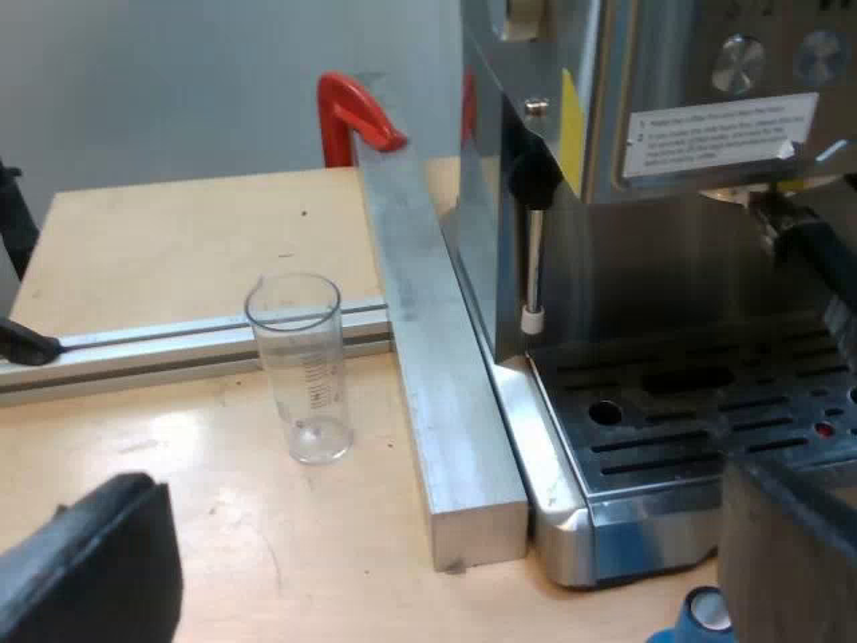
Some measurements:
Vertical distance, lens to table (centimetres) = 38
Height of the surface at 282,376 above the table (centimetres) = 8
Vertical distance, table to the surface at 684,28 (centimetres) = 29
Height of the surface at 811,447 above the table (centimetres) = 6
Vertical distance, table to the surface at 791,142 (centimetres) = 24
